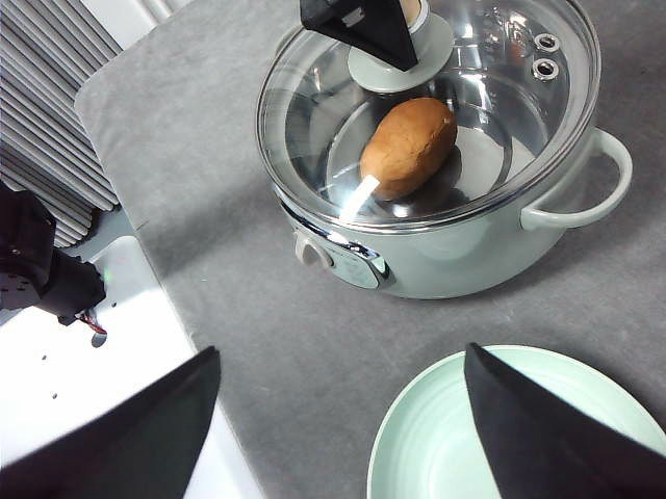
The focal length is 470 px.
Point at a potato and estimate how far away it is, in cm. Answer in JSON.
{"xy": [412, 140], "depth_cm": 36.0}
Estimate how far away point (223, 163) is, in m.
0.555
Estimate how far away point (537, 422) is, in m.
0.087
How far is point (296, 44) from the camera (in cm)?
40.1
